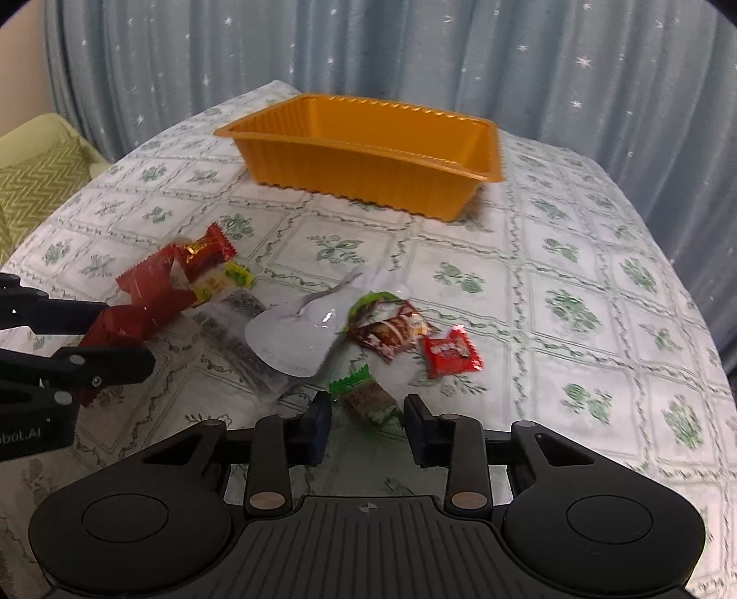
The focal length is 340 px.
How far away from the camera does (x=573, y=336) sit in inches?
8.83

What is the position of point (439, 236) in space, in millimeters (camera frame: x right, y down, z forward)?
(63, -72, 294)

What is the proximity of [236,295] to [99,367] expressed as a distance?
4.29 inches

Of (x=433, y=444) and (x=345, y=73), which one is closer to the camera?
(x=433, y=444)

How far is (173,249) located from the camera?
0.744 feet

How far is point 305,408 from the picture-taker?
17.7cm

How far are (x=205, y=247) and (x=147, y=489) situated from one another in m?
0.222

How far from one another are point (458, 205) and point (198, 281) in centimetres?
22.4

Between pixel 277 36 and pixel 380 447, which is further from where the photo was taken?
pixel 277 36

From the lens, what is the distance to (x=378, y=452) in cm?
16.3

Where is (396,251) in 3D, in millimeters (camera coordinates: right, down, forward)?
(24, -54, 276)

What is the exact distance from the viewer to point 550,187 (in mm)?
406

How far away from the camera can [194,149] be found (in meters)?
0.412

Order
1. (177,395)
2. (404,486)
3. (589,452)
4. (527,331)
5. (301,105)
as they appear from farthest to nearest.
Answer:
(301,105), (527,331), (177,395), (404,486), (589,452)

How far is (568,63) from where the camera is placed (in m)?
0.471

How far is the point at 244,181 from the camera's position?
348mm

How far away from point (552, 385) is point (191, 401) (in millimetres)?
218

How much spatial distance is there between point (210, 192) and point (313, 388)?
10.63 inches

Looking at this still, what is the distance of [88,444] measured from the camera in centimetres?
14.2

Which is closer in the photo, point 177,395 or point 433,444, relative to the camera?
point 433,444

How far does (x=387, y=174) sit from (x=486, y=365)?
0.178 m

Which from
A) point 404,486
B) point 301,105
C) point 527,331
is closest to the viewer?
point 404,486

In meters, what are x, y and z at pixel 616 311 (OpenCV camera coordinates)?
(0.218, -0.006, 0.246)
